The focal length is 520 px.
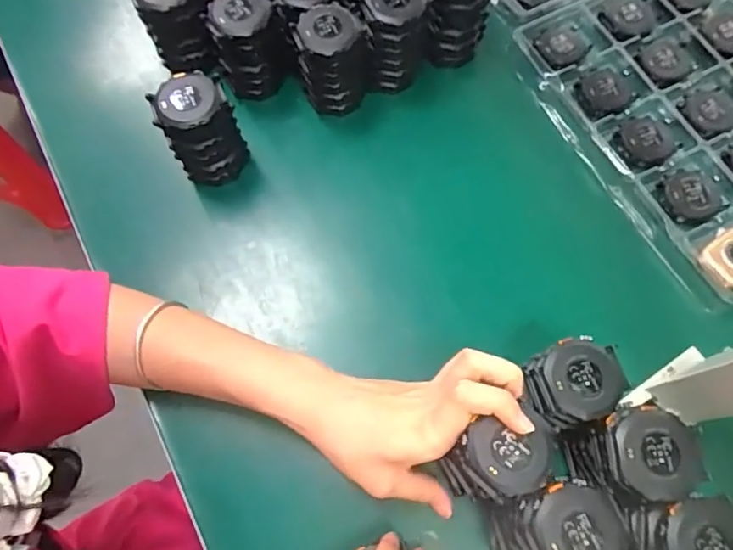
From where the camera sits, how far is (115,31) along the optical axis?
827mm

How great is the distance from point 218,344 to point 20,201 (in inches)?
42.94

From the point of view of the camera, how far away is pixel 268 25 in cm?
42.0

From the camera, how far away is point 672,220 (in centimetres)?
41.5

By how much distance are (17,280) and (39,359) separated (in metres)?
0.056

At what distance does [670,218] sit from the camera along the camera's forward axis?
1.365 feet

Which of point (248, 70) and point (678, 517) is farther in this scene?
point (248, 70)

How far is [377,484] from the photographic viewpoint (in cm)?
31.7

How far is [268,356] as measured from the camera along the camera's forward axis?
0.343 m

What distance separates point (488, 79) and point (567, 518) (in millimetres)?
371

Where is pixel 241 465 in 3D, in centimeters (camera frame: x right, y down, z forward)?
(-9.1, 13.8, 37.6)

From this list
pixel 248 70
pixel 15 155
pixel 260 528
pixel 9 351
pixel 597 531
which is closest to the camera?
pixel 597 531

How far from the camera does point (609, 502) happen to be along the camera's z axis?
28.7 centimetres

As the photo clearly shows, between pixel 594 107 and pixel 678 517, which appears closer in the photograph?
pixel 678 517

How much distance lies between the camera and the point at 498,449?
0.951ft

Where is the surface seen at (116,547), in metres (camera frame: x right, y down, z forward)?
(-0.211, 0.231, 0.439)

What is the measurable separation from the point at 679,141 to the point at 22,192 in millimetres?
1253

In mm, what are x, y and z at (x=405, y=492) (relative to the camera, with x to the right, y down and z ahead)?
(24, 138, 328)

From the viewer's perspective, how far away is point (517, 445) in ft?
0.953

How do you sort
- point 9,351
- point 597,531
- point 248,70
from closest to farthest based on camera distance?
point 597,531 → point 9,351 → point 248,70

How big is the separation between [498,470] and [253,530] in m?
0.180

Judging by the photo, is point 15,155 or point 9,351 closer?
point 9,351

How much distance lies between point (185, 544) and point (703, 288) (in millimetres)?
487
